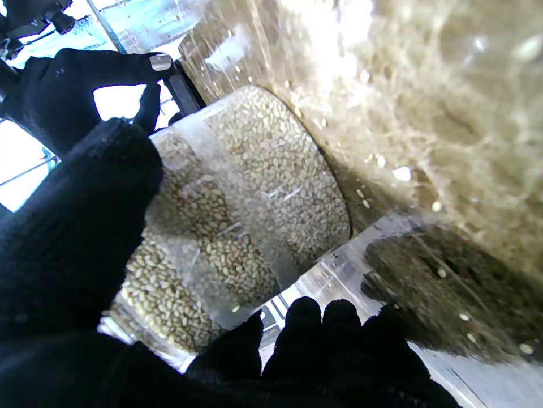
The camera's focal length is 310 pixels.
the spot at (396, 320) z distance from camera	13.4 cm
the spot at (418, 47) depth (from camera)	5.2 cm
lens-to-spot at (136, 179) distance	7.0 cm
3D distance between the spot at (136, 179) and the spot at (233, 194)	3.4 cm
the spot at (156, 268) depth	9.1 cm
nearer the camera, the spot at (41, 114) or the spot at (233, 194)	the spot at (233, 194)
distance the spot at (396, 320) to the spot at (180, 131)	11.8 cm
